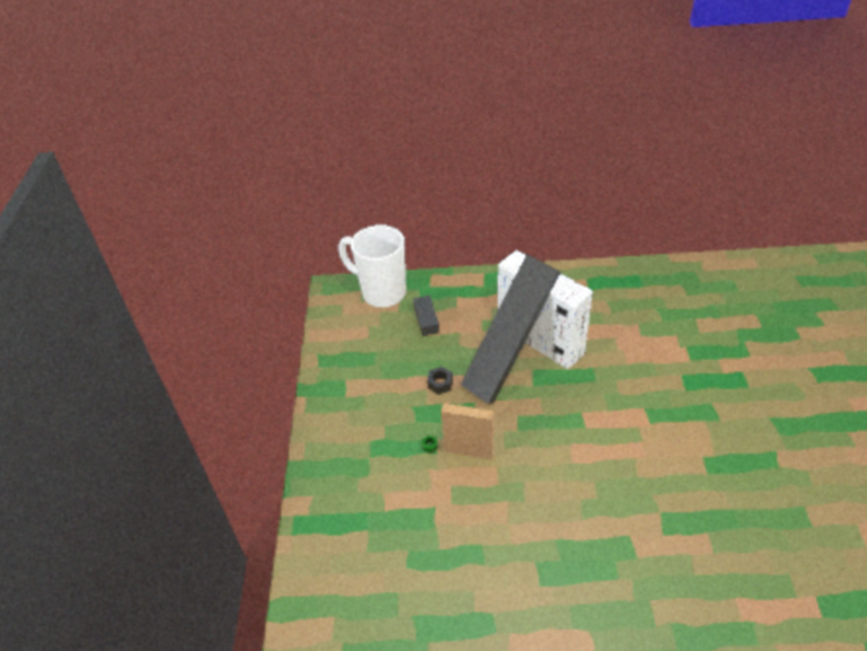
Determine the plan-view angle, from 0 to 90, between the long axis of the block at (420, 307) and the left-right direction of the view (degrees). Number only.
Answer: 77
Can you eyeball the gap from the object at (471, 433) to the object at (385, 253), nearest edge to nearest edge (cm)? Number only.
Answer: 26.1
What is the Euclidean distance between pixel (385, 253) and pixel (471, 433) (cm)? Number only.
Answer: 35.7
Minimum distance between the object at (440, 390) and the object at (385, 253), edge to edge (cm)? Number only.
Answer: 15.5
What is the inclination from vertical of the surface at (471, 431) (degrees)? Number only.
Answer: 0
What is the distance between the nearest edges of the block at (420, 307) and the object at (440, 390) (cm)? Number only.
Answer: 7.6
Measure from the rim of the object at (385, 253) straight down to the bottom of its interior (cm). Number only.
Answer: 9.1
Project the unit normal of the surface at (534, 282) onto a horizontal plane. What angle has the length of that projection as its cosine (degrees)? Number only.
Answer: 43
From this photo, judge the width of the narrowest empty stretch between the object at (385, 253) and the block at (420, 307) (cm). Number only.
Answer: 2.5
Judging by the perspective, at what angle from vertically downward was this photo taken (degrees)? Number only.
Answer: 44
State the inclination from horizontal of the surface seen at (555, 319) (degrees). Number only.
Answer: 90
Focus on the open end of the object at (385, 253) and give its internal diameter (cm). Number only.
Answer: 7.1
